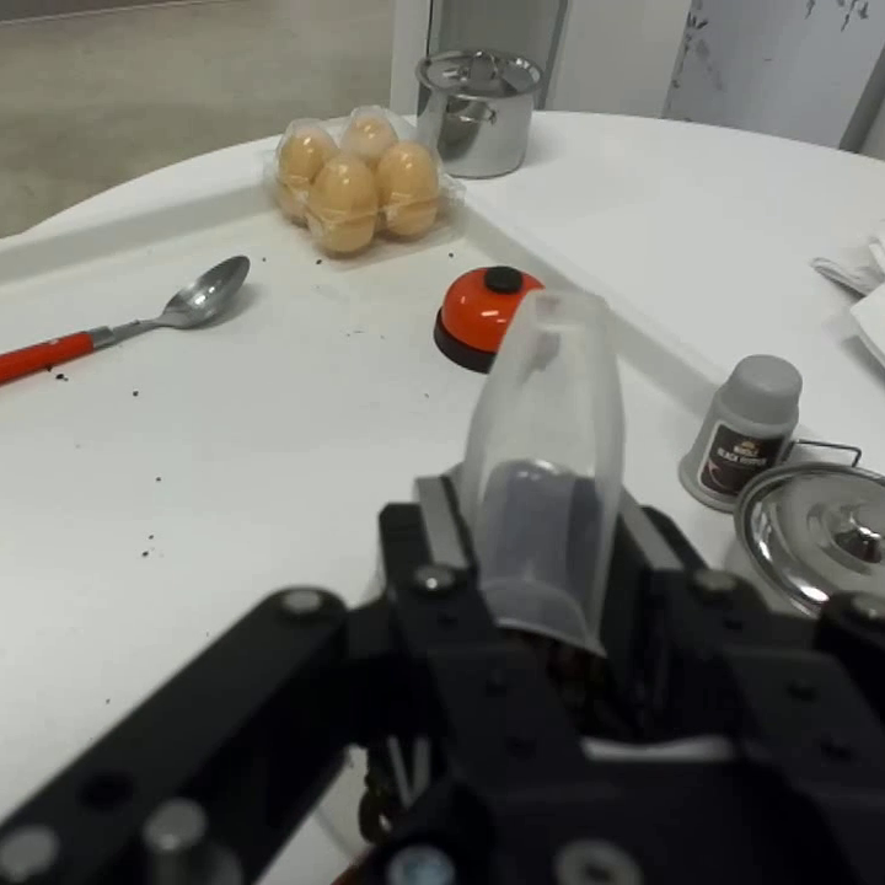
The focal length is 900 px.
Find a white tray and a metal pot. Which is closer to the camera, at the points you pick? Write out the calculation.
White tray: pixel (79, 514), depth ≈ 44.3 cm
Metal pot: pixel (477, 81), depth ≈ 66.2 cm
Depths: 44.3 < 66.2
Closer to the camera: white tray
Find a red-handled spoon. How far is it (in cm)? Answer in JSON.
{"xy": [198, 302], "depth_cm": 54.2}
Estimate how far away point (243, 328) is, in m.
0.548
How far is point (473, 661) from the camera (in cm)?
10.2
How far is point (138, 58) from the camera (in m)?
2.888
